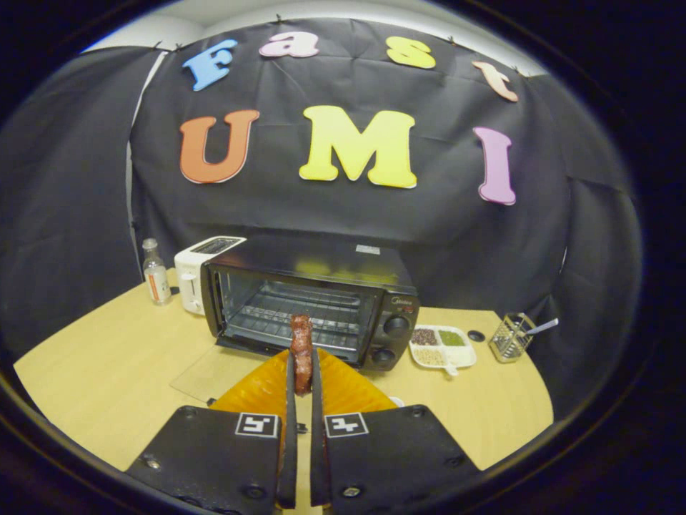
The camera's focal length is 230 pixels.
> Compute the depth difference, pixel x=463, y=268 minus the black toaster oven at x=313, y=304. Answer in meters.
0.189 m.
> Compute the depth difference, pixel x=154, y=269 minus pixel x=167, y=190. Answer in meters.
-0.196 m.
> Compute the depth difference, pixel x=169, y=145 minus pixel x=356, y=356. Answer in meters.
0.212 m.
